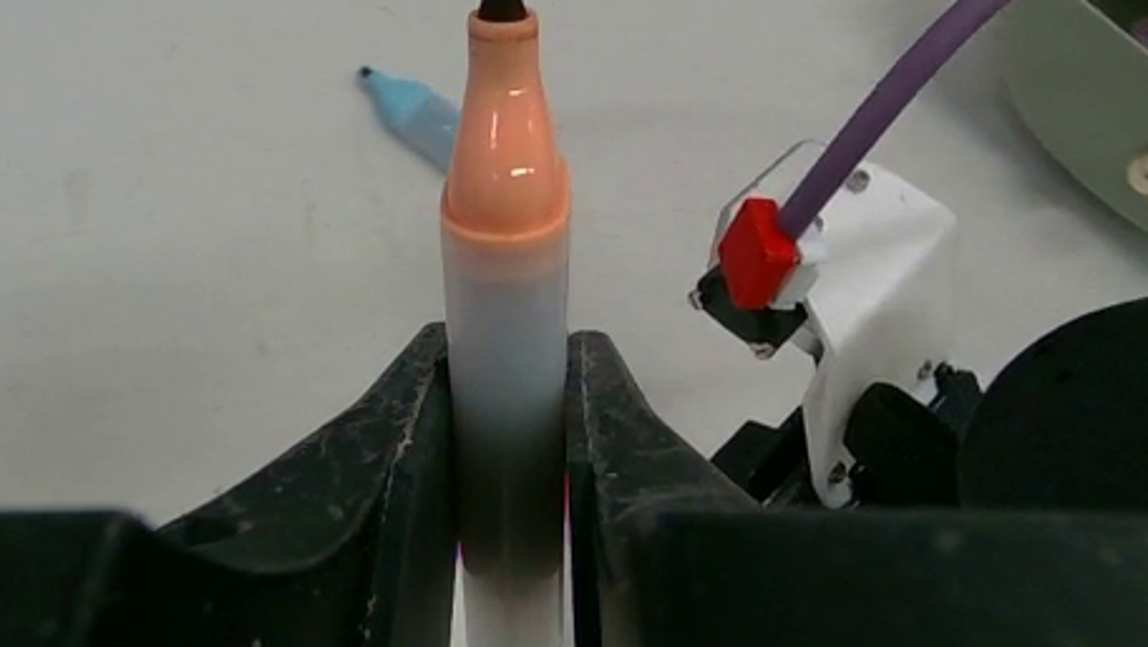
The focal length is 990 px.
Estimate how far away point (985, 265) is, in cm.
45.7
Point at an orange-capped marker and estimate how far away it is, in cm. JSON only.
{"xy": [504, 207], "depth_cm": 10.6}
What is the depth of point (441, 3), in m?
0.446
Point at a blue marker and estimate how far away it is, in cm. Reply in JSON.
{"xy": [414, 112], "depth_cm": 40.8}
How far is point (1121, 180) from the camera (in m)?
0.447
